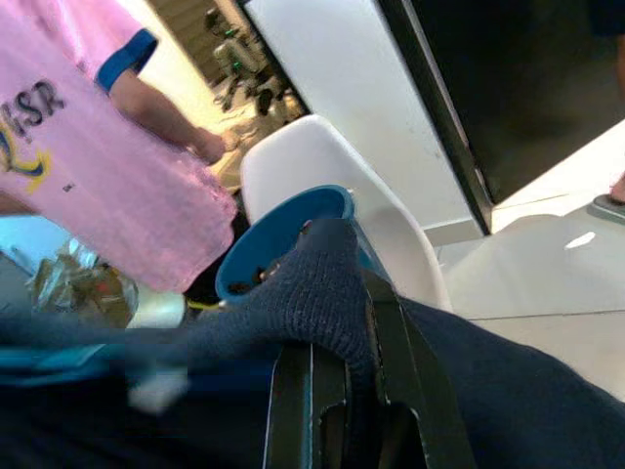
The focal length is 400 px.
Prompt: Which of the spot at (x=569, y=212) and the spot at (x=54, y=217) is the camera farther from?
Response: the spot at (x=569, y=212)

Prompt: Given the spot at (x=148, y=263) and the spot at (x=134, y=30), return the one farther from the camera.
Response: the spot at (x=148, y=263)

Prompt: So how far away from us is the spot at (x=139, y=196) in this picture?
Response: 0.752m

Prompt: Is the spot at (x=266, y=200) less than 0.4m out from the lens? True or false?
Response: false

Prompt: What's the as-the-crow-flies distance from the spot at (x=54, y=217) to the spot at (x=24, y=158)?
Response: 0.115m

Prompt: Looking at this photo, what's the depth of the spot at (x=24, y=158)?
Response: 0.677m

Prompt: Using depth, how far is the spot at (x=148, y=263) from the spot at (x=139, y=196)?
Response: 0.140m

